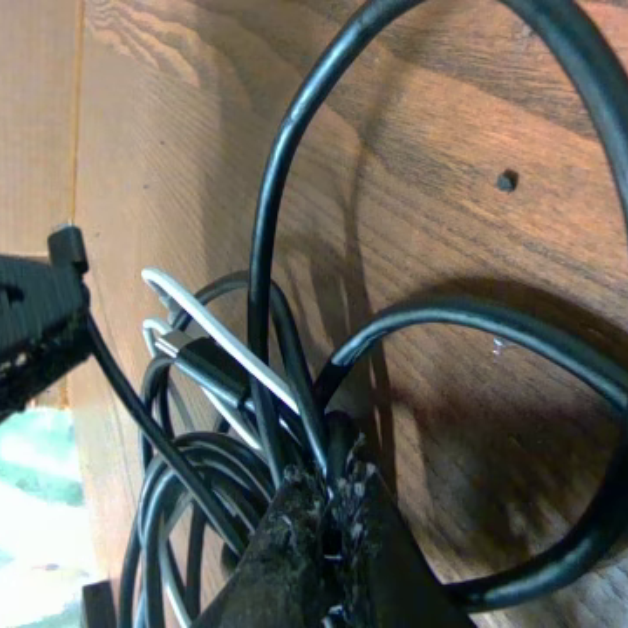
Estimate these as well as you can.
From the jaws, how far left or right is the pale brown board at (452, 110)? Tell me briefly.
Roughly 0.9 inches right.
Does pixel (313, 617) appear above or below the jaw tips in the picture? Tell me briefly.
Pixel (313, 617) appears below the jaw tips in the picture.
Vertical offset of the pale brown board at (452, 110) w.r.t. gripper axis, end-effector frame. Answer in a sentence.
Nudge it 2.5 inches up.
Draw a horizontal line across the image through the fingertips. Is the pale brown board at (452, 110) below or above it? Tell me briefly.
In the image, the pale brown board at (452, 110) is above the fingertips.
